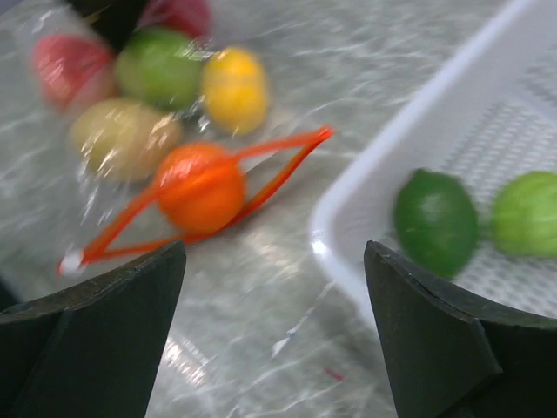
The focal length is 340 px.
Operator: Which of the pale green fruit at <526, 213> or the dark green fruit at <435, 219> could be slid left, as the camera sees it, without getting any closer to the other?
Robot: the dark green fruit
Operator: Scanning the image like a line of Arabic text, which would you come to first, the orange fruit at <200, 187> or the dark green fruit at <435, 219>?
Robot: the dark green fruit
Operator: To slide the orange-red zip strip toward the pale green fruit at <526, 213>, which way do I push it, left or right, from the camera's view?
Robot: right
